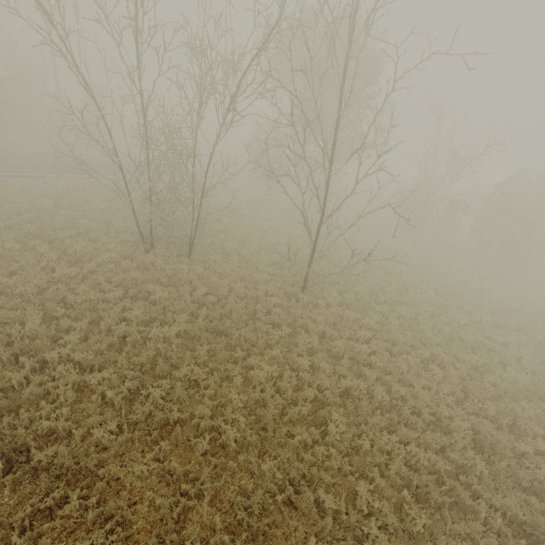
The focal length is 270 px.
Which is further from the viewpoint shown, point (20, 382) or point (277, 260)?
point (277, 260)

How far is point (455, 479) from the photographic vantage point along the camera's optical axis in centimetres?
676

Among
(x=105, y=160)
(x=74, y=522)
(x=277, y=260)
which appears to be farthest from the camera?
(x=105, y=160)

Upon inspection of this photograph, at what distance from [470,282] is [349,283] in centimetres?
946

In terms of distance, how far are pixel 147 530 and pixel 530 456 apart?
10.3m

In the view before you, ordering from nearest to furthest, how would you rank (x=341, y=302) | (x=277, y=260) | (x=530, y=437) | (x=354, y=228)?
(x=530, y=437), (x=341, y=302), (x=277, y=260), (x=354, y=228)

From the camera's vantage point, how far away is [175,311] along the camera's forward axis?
10.1 meters

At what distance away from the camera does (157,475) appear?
595 centimetres

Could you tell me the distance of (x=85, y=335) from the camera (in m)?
8.68

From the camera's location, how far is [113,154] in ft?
36.6

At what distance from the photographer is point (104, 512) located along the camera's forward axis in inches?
197

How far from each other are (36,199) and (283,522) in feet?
64.3

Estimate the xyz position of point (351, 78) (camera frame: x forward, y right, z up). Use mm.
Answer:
(17844, 5158, 12686)

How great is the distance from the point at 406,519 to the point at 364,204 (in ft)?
94.0

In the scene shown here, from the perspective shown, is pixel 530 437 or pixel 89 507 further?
pixel 530 437

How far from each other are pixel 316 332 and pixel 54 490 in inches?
310

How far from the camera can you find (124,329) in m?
8.63

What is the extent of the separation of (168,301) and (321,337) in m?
6.11

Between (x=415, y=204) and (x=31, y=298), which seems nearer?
(x=31, y=298)

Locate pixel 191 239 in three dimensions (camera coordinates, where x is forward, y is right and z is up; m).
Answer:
(13.48, -4.02, 1.62)

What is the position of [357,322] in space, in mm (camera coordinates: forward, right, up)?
(12031, 3741, -2199)
